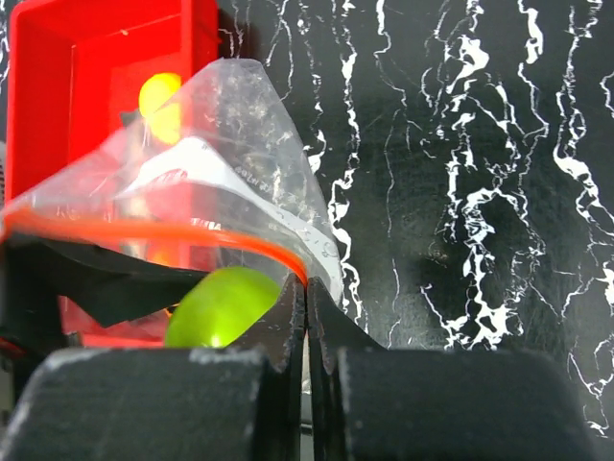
(1) Looking at this photo, what's the depth of the surface at <598, 406>?
(A) 31.8 cm
(B) 18.2 cm
(C) 55.5 cm
(D) 96.9 cm
Solution: A
(2) ok so the surface at <136, 53> and the surface at <452, 228>, which one is further away from the camera in this shot
(A) the surface at <452, 228>
(B) the surface at <136, 53>
Solution: B
(3) Length of the straight line joining the surface at <576, 310> and the surface at <598, 406>?
(A) 11.6 cm
(B) 5.8 cm
(C) 8.2 cm
(D) 16.5 cm
Solution: C
(4) is the surface at <576, 310> more distant from the lens than the surface at <169, 60>
(A) Yes
(B) No
Solution: B
(5) distance camera the surface at <507, 133>
(A) 55.9 cm
(B) 13.9 cm
(C) 35.2 cm
(D) 22.1 cm
Solution: C
(6) If you stretched a string from the surface at <136, 53> straight to the surface at <507, 133>, how long would it be?
(A) 314.4 cm
(B) 48.4 cm
(C) 90.4 cm
(D) 168.6 cm
Solution: B
